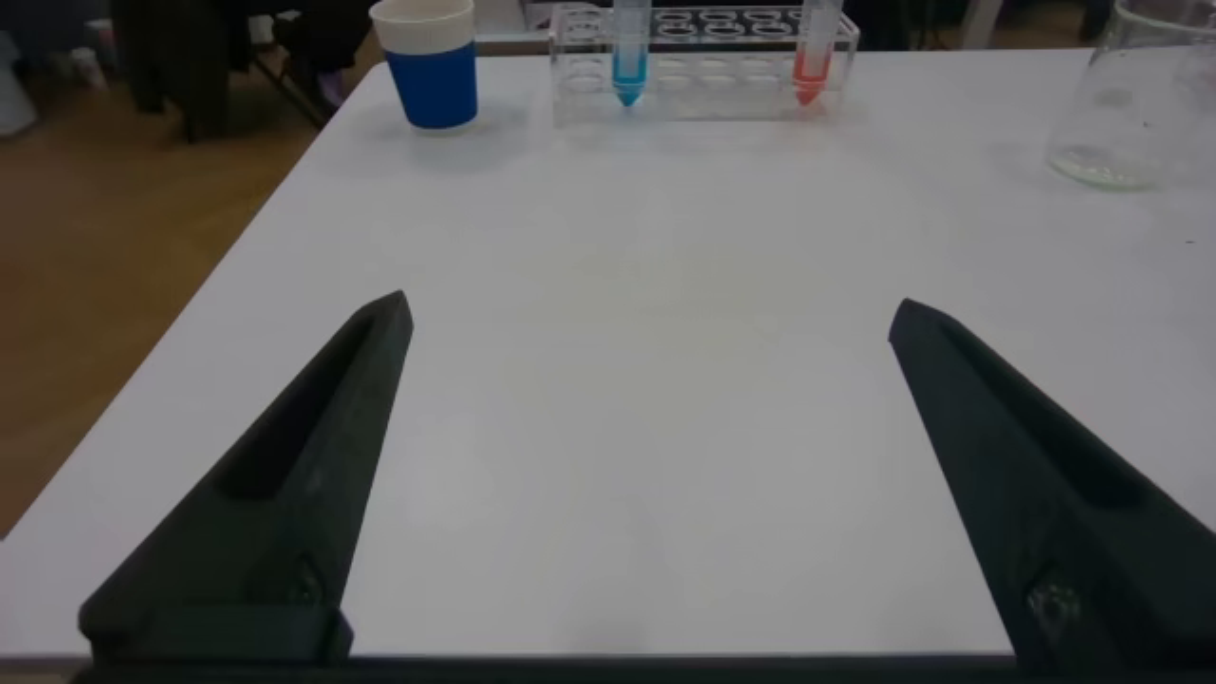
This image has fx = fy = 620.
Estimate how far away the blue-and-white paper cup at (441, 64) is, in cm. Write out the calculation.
Real size ≈ 6.2 cm
Endpoints: (390, 66), (473, 63)
Apparent size = √((473 - 390)² + (66 - 63)²) = 83 px
Depth = focal length × real size / apparent size = 620 × 6.2 / 83 = 46.3 cm
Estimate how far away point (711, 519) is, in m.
0.24
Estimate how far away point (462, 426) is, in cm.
28.0
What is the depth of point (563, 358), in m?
0.31
